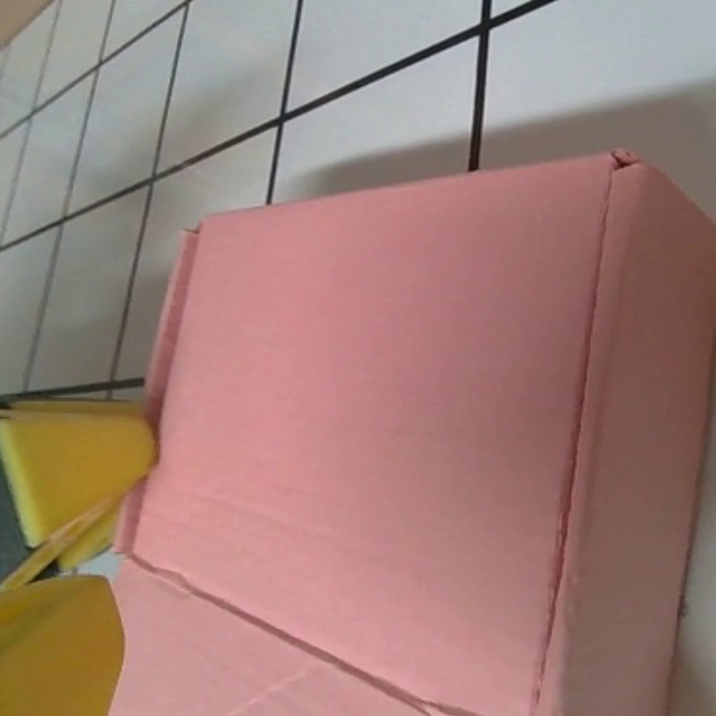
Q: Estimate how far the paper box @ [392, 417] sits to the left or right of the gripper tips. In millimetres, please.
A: 10 millimeters to the left
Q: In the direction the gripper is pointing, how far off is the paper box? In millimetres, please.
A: around 64 millimeters
